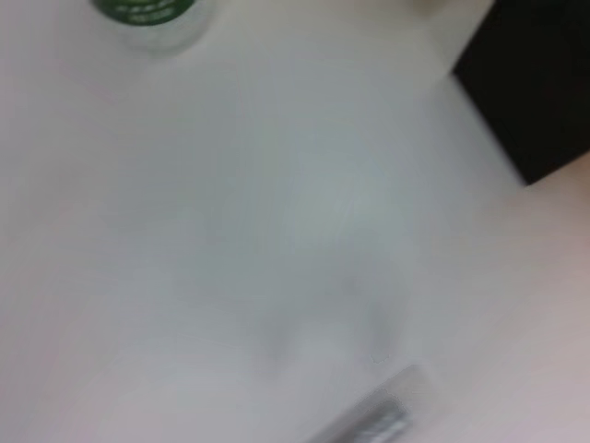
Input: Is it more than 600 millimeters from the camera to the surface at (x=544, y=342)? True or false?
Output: false
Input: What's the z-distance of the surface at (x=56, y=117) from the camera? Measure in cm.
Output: I'd say 28 centimeters.
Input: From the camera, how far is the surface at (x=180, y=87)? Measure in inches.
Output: Somewhere near 11 inches.
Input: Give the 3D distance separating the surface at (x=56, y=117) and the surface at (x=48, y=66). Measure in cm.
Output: About 3 centimeters, straight-line.
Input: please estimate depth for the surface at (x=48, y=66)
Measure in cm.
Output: 28 centimeters, roughly.
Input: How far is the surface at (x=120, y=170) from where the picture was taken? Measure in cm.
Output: The depth is 27 centimeters.
